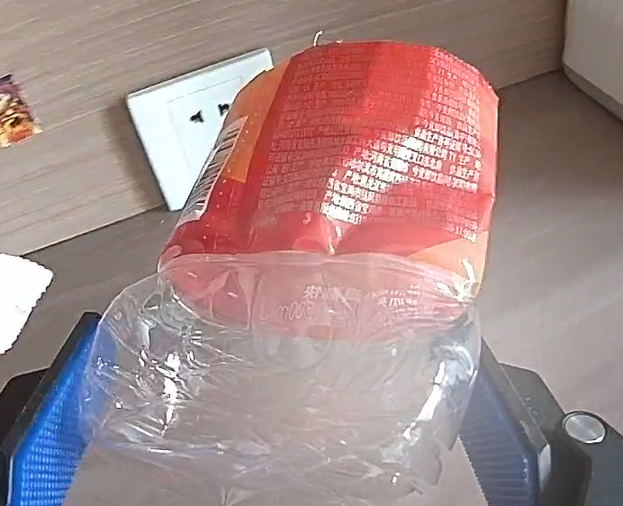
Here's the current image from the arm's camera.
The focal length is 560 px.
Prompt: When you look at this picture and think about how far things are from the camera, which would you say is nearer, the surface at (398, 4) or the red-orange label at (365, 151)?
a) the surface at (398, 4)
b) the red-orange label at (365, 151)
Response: b

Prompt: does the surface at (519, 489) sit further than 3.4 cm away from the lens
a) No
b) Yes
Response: b

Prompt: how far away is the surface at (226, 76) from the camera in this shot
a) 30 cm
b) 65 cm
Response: a

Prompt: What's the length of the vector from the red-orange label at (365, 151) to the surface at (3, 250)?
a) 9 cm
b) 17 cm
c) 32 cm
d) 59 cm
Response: c

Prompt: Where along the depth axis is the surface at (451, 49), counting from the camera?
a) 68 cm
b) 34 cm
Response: b

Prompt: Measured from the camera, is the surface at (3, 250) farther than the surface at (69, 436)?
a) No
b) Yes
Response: b

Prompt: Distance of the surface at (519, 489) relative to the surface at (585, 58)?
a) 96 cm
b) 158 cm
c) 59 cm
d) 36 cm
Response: d

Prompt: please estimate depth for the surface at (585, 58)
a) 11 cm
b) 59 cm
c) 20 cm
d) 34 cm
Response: d

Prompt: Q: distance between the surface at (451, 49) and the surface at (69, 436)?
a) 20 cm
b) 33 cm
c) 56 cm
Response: b

